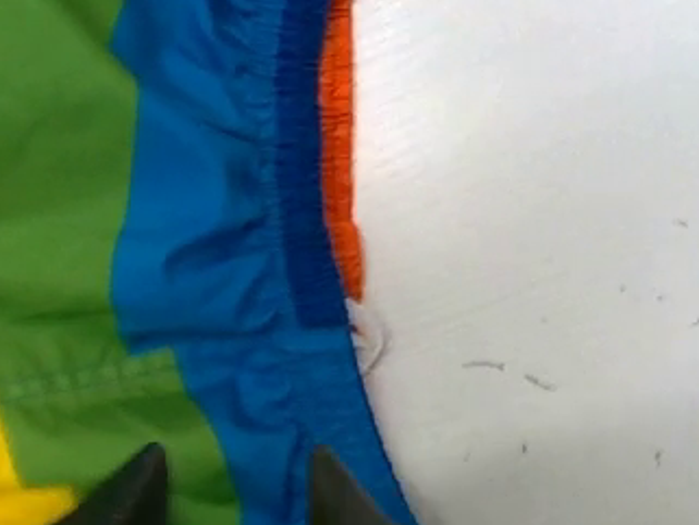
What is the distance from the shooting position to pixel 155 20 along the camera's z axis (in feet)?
0.95

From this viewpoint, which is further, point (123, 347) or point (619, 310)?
point (619, 310)

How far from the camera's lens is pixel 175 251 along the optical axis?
11.16 inches

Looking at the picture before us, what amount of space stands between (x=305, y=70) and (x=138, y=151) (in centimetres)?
7.1

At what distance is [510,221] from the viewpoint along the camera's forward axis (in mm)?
331

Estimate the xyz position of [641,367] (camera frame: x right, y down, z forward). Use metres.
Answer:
(0.111, 0.040, 0.333)

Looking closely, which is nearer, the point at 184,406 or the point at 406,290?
the point at 184,406

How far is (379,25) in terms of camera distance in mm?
328

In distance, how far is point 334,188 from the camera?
0.32 meters

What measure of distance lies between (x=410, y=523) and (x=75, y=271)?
159 millimetres

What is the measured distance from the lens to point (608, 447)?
0.33 meters

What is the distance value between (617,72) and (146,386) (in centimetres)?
20.5

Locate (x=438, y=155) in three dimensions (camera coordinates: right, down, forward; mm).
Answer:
(33, -39, 330)

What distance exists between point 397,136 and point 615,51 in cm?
8.4

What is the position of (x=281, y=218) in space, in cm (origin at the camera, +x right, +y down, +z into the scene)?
(-2.4, -1.5, 29.8)

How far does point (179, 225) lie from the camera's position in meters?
0.28

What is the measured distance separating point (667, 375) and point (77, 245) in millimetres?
224

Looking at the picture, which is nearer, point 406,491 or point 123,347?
point 123,347

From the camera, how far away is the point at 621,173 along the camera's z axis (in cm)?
33.1

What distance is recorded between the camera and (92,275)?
0.928ft

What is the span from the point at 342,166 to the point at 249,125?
0.04 m
